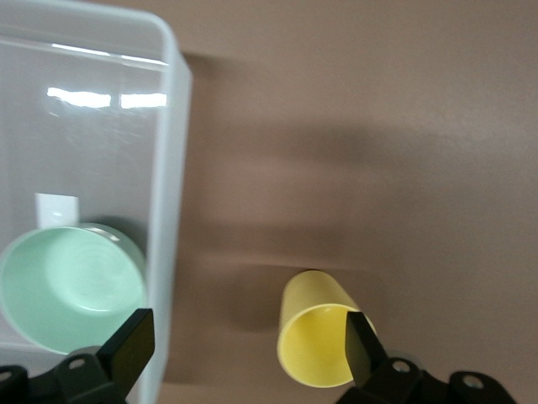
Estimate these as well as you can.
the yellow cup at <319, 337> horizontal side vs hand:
right
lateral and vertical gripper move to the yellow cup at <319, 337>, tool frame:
right 2 in, down 3 in
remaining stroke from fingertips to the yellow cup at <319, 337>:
6 in
